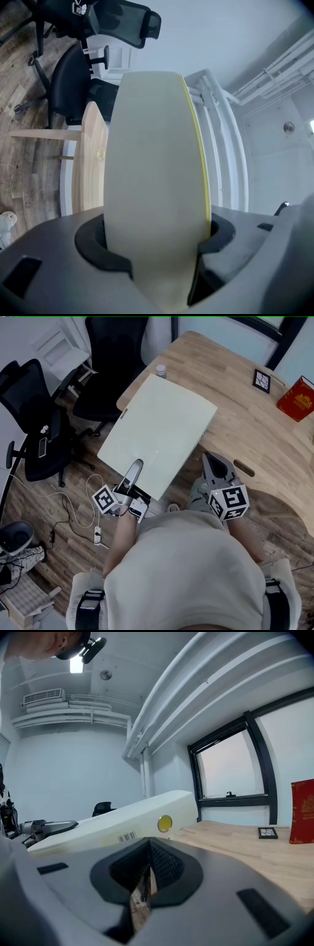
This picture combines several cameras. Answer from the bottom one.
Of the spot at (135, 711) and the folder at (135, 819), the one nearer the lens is the folder at (135, 819).
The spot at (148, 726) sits 1.18 meters from the camera.
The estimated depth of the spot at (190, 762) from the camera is 1.35 meters.
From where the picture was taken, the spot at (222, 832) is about 0.54 meters away.
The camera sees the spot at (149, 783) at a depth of 1.69 meters.
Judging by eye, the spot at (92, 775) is 1.63 meters from the camera.
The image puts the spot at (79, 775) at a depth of 1.50 meters.
